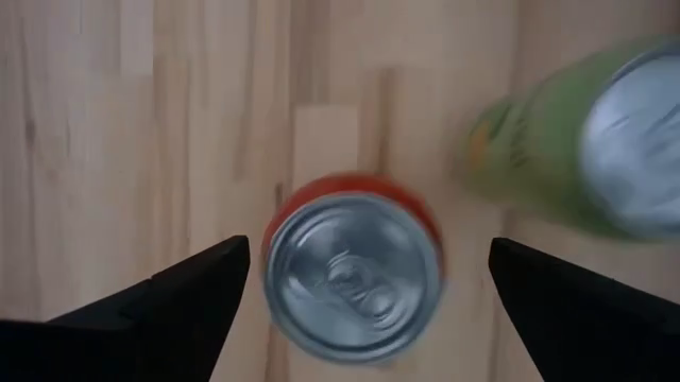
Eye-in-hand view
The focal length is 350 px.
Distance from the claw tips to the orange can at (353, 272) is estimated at 0.3 in.
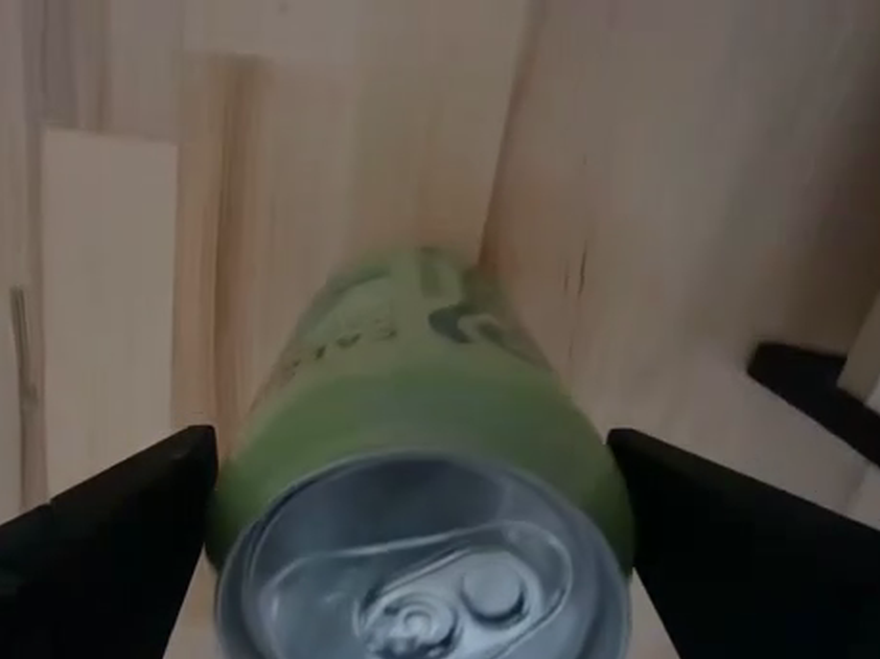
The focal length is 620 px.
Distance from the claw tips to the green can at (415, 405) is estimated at 1.1 in.
